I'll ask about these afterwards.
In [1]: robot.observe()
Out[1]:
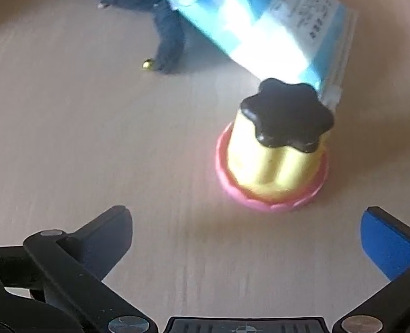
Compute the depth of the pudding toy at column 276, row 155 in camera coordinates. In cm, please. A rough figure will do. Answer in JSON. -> {"answer_cm": 16}
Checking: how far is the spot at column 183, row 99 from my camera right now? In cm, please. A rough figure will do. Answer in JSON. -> {"answer_cm": 22}
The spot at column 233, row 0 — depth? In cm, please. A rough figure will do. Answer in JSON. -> {"answer_cm": 19}
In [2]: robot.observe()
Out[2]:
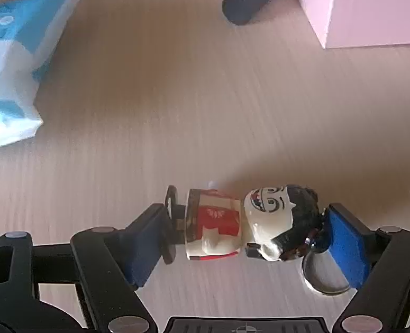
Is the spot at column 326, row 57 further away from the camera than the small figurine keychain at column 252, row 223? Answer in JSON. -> {"answer": true}
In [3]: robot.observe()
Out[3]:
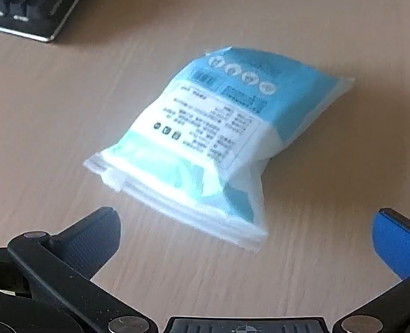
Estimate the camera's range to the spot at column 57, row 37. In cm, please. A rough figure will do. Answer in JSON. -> {"answer_cm": 28}
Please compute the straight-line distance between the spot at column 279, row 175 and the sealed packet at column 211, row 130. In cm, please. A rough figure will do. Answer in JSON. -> {"answer_cm": 6}
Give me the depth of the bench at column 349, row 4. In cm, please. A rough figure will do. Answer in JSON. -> {"answer_cm": 30}
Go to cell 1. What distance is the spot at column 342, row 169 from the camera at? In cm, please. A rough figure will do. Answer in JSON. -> {"answer_cm": 20}
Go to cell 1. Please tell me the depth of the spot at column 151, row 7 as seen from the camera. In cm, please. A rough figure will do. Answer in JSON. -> {"answer_cm": 24}
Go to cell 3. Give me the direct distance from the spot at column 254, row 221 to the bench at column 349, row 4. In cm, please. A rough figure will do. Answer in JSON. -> {"answer_cm": 23}
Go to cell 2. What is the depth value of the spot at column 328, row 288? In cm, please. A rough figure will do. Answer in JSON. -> {"answer_cm": 15}
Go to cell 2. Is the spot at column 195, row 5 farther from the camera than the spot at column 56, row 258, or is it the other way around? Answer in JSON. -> {"answer": "spot at column 195, row 5"}
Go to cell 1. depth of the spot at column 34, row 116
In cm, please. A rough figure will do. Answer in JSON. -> {"answer_cm": 21}
